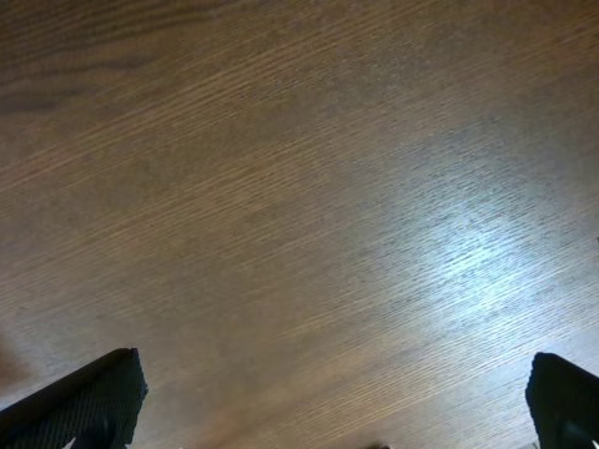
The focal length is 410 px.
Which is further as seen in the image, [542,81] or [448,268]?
[448,268]

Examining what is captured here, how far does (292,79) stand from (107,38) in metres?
0.097

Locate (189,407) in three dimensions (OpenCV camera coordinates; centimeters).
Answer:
(-7.8, 13.0, 29.5)

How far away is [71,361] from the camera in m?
0.279

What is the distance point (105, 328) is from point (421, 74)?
0.824 feet

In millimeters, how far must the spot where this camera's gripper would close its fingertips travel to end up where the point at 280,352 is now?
196

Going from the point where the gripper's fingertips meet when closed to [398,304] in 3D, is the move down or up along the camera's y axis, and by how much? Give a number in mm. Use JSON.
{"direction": "down", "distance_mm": 21}

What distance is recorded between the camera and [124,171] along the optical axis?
23.8 cm

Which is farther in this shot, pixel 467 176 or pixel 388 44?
pixel 467 176

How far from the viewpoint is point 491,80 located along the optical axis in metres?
0.225

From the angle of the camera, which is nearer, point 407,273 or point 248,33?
point 248,33

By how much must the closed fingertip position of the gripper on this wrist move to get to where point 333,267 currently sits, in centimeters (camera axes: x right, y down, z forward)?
(1.5, -0.7, 16.7)

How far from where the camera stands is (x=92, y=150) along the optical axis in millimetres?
234

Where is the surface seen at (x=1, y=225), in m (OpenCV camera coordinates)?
(-0.171, 0.000, 0.247)

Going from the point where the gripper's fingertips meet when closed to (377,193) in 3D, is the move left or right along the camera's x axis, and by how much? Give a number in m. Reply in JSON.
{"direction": "right", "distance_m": 0.041}

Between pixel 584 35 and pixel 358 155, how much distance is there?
147 millimetres

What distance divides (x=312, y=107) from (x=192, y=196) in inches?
3.42

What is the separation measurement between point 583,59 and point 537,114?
1.54 inches

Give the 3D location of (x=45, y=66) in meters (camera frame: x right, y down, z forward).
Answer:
(-0.131, -0.082, 0.219)

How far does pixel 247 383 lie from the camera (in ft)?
0.951

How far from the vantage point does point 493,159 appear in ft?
0.788

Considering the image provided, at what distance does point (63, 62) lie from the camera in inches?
8.62

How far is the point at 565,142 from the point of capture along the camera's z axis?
23.8 centimetres

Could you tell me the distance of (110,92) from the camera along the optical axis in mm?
224

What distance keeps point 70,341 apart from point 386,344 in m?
0.210

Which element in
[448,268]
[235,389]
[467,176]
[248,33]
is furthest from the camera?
[235,389]

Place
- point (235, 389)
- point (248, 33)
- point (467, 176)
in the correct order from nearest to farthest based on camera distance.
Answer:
1. point (248, 33)
2. point (467, 176)
3. point (235, 389)
